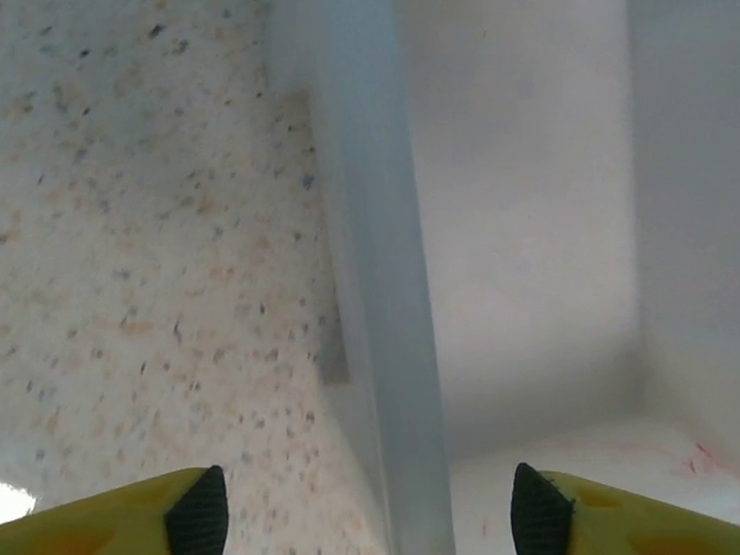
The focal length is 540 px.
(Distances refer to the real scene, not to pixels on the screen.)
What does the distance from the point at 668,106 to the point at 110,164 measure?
6.59 inches

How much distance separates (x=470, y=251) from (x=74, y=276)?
11.0 centimetres

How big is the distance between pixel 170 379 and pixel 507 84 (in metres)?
0.127

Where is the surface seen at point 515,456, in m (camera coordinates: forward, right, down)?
(0.177, 0.048, 0.059)

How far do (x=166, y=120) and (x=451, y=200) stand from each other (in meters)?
0.081

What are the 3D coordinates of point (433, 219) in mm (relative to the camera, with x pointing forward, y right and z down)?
(159, 18, -17)

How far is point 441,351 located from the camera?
0.166 metres

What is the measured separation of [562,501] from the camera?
0.240ft

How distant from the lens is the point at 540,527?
0.257 ft

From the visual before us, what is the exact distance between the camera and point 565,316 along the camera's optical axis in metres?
0.175

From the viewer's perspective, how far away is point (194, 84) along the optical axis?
139 mm

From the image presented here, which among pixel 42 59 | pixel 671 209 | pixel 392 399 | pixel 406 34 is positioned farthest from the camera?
pixel 671 209

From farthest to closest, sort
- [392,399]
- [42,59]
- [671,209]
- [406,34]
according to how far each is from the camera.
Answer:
[671,209] > [406,34] > [42,59] > [392,399]

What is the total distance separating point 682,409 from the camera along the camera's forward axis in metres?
0.176

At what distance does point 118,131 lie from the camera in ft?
0.445

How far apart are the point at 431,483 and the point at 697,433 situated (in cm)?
12.7

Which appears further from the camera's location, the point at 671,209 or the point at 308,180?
the point at 671,209

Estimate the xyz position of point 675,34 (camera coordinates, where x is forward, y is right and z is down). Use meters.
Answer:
(0.172, 0.096, -0.076)

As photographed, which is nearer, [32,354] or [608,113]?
[32,354]

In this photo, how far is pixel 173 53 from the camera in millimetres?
137

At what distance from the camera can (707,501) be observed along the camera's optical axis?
0.150 meters

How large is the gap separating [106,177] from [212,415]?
6.9 cm

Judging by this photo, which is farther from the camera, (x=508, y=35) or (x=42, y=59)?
(x=508, y=35)
